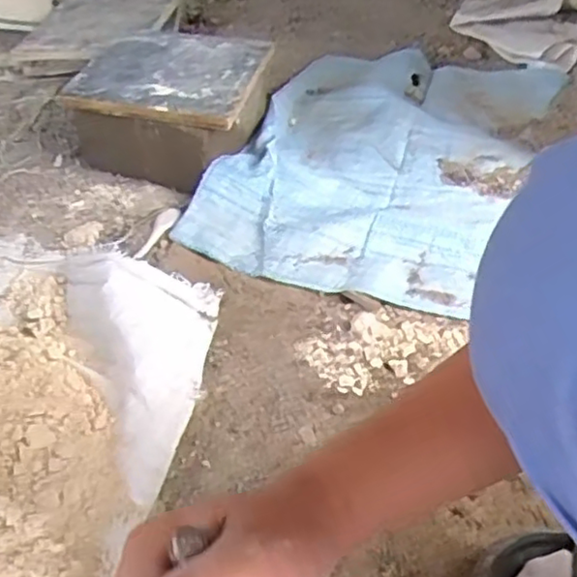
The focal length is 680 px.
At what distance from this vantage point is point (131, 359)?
654 millimetres

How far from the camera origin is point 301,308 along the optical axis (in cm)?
77.5

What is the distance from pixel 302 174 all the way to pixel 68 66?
49.7 cm

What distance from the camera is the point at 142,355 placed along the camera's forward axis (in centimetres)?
66.1

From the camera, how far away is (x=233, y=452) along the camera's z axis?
63.7 cm

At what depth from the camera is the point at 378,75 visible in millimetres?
1140

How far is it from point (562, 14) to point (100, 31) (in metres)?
0.88

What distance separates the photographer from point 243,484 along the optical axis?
60.9 cm

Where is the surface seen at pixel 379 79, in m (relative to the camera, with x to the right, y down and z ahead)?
(0.153, -0.349, 1.125)

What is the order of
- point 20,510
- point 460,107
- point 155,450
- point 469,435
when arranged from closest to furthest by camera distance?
point 469,435 → point 20,510 → point 155,450 → point 460,107

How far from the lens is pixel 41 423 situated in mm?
616

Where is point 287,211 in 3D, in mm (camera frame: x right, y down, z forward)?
(-2, -99, 870)

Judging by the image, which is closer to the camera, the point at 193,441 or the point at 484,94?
the point at 193,441

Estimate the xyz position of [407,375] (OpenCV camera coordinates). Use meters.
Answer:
(0.122, 0.089, 0.700)

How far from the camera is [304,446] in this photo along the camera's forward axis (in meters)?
0.64

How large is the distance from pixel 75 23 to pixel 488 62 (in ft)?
2.45

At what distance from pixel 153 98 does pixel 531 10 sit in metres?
0.87

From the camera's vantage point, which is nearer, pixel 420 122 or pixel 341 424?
pixel 341 424

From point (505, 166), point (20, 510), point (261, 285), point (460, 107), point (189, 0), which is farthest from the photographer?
point (189, 0)

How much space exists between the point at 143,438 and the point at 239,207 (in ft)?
1.17

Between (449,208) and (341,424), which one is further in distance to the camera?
(449,208)

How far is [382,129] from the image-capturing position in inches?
39.80

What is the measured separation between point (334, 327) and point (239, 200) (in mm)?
229
